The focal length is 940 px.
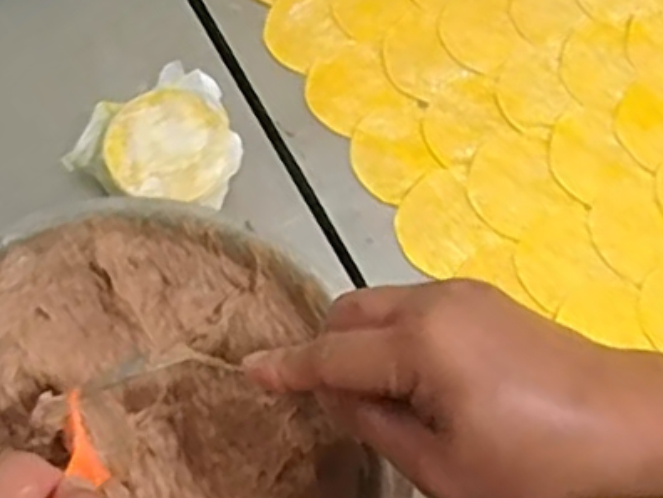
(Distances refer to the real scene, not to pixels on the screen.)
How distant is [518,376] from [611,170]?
386mm

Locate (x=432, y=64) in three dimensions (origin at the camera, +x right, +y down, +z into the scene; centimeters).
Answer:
(7.4, -13.8, 72.0)

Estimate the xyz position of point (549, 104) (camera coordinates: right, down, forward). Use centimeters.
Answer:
(15.7, -10.5, 71.3)

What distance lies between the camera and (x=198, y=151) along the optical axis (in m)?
0.62

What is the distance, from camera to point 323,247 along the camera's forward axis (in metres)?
0.64

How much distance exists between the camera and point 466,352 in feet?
1.12

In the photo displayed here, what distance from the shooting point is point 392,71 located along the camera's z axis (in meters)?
0.71

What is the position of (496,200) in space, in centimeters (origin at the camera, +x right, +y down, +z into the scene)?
(11.3, -3.3, 67.1)

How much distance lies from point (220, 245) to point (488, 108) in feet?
0.91

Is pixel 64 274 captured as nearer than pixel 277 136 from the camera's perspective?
Yes

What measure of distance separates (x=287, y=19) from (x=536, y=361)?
443mm

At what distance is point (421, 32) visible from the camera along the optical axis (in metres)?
0.73

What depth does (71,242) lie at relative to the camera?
1.662ft

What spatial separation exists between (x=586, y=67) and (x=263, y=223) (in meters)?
0.28

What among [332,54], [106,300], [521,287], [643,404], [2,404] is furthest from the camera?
[332,54]

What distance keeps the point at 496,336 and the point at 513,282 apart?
0.30m

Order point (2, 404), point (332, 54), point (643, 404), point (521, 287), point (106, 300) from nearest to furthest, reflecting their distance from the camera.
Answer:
1. point (643, 404)
2. point (2, 404)
3. point (106, 300)
4. point (521, 287)
5. point (332, 54)

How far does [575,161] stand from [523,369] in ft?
1.24

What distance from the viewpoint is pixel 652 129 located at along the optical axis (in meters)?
0.71

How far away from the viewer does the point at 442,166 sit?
0.68 meters

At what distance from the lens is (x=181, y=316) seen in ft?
1.68

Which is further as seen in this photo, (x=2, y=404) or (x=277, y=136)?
(x=277, y=136)
